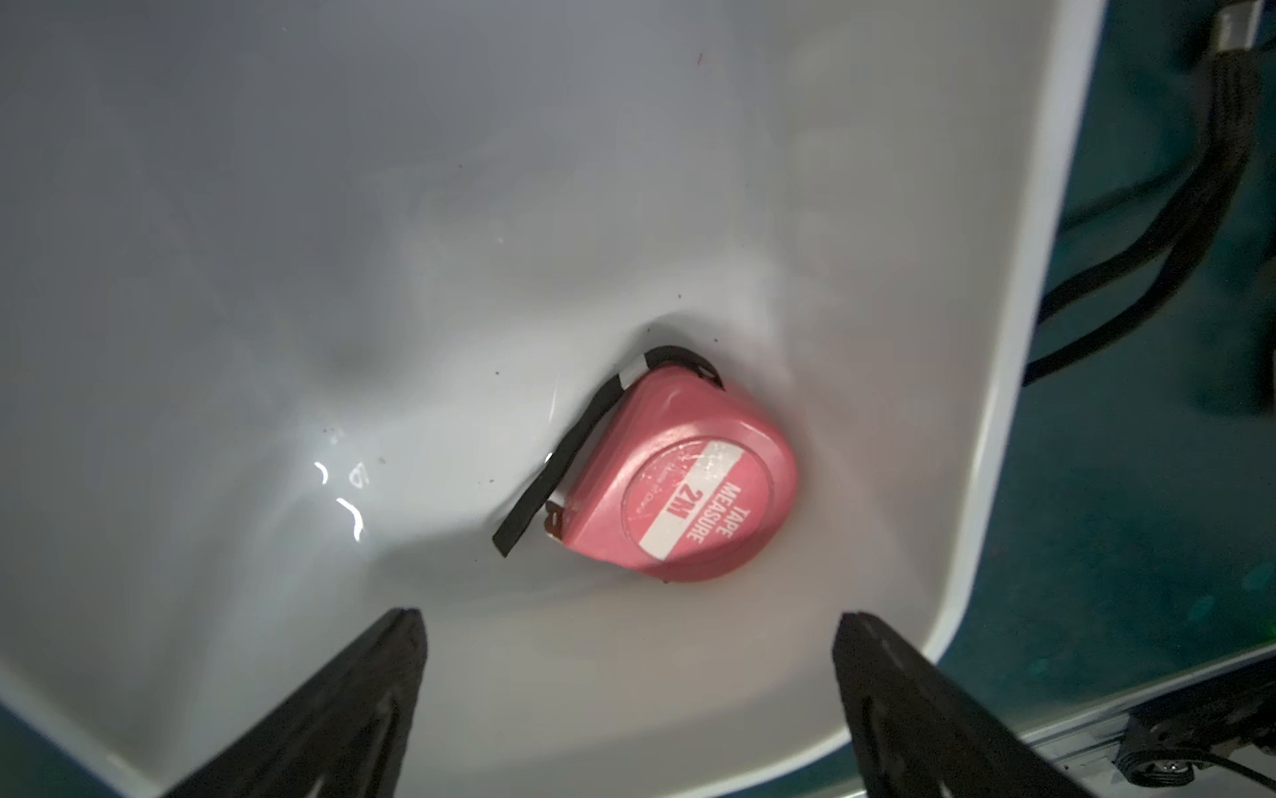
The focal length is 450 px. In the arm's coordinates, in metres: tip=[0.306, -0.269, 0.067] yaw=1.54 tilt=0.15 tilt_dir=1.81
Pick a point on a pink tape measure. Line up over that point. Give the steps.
Pink tape measure: pixel (684, 491)
Where the gripper would land: (614, 527)
Error right in the image: about 0.020 m
Error up in the image: about 0.011 m
Image right, in the arm's axes = (cos(yaw), sin(yaw)) = (cos(1.54), sin(1.54)) = (0.031, 1.000)
Image up, in the arm's axes = (-sin(yaw), cos(yaw)) = (-1.000, 0.031)
Move = error right * image right + error up * image up = 0.020 * (0.031, 1.000) + 0.011 * (-1.000, 0.031) = (-0.010, 0.020) m
Target = tip + move = (0.306, -0.269) + (-0.010, 0.020) = (0.296, -0.249) m
Distance to move = sqrt((-0.010)^2 + 0.020^2) = 0.022 m
Lined up to begin with (within 0.02 m)? 0.022 >= 0.02, so no
